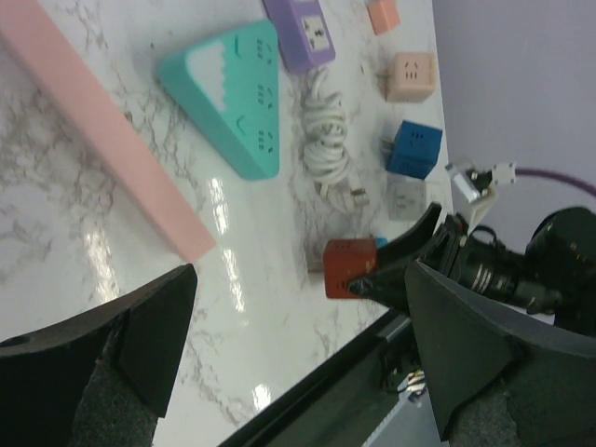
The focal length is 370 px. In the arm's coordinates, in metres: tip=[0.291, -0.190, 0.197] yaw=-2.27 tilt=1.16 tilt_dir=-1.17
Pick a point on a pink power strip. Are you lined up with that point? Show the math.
Pink power strip: pixel (35, 41)
Going straight down, the gripper lands at: (127, 262)
Error right in the image ≈ -0.072 m
Error up in the image ≈ 0.126 m
Image right, in the arm's axes = (cos(yaw), sin(yaw)) = (cos(-2.27), sin(-2.27)) = (-0.644, -0.765)
Image up, in the arm's axes = (-sin(yaw), cos(yaw)) = (0.765, -0.644)
Move = error right · image right + error up · image up = -0.072 · (-0.644, -0.765) + 0.126 · (0.765, -0.644) = (0.143, -0.026) m
Target = tip + move = (0.291, -0.190) + (0.143, -0.026) = (0.434, -0.216) m
Length of the move = √(0.143² + (-0.026)²) = 0.145 m
Lined up (within 0.02 m)? 0.145 ≥ 0.02, so no
